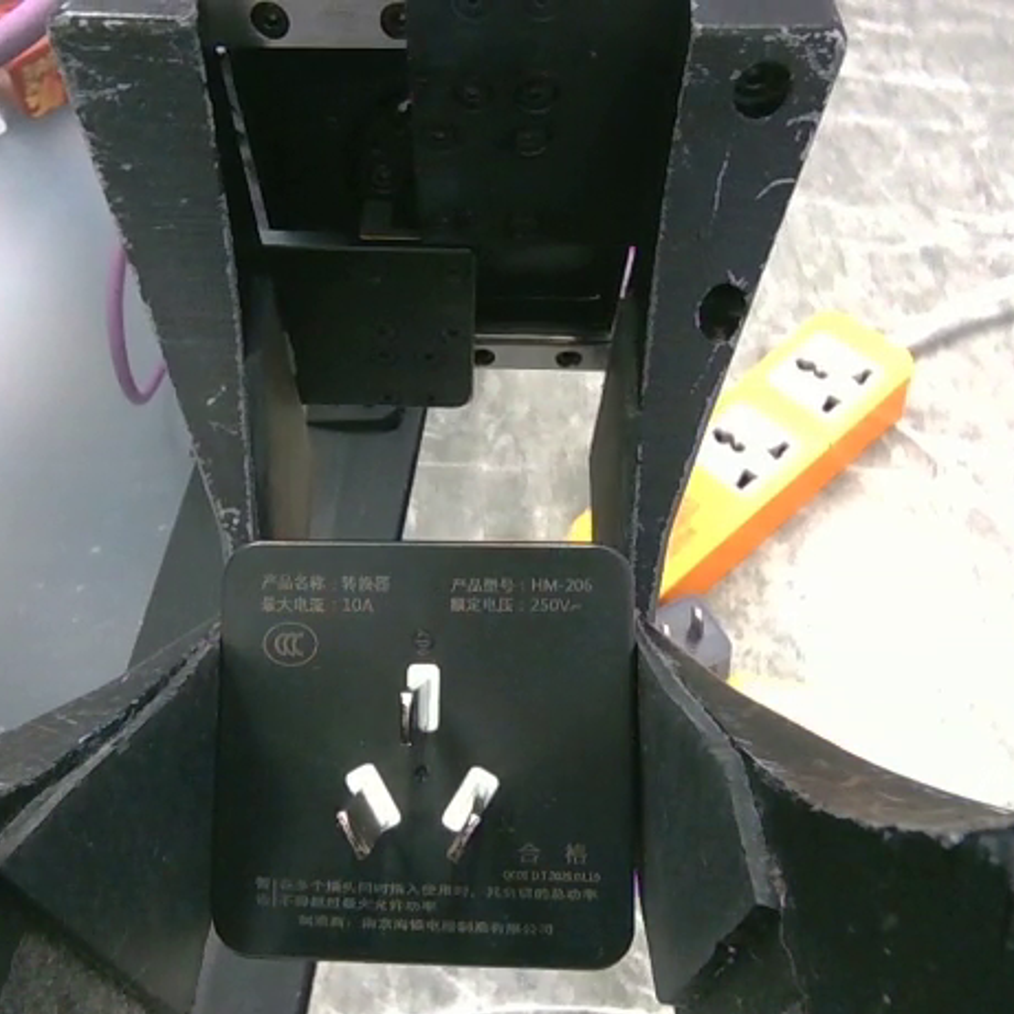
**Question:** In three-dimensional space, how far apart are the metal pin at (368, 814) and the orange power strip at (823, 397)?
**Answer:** 302 millimetres

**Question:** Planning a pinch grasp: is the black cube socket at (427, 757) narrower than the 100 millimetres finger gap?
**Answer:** Yes

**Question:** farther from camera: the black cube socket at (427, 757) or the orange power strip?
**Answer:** The orange power strip

